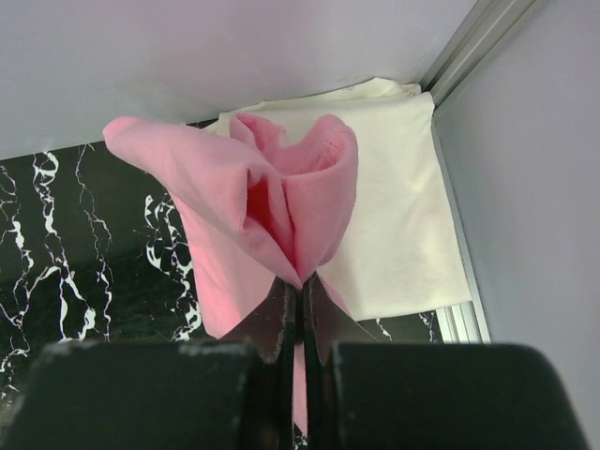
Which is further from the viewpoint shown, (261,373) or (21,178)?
(21,178)

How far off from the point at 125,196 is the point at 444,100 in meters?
0.361

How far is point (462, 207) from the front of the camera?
0.418 meters

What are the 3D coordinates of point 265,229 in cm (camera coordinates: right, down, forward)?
(-1.2, 0.0, 11.9)

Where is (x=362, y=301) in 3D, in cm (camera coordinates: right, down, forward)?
(5.8, 7.1, 36.2)

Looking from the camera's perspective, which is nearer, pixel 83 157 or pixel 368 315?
pixel 368 315

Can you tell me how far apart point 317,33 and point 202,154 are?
216 millimetres

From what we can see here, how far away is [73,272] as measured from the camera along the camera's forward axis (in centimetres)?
37.8

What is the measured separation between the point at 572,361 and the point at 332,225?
298 mm

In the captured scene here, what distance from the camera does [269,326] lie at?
0.087 metres

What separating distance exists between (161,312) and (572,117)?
15.43 inches

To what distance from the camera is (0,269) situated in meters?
0.375

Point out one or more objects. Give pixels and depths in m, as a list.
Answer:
- cream shirt [398, 216]: 0.375 m

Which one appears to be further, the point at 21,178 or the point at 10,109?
the point at 21,178

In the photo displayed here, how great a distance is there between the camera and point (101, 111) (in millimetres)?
338

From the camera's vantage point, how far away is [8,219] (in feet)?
1.250

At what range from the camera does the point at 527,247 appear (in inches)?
12.82

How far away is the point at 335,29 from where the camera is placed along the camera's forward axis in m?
0.290
